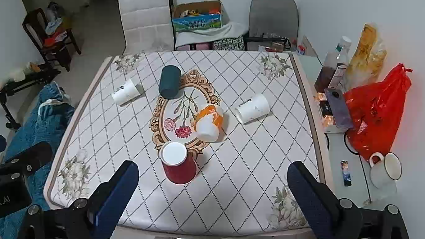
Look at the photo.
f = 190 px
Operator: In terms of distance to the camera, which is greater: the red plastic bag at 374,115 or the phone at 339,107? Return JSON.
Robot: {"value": "phone"}
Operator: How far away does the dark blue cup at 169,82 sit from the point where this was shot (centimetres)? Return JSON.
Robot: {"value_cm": 62.8}
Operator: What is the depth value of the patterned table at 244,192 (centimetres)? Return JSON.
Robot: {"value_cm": 44.5}
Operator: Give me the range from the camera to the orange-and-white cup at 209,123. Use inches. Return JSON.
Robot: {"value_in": 19.7}
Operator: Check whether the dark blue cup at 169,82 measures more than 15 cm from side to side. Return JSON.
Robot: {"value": false}
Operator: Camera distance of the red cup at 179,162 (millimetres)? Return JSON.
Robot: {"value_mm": 393}
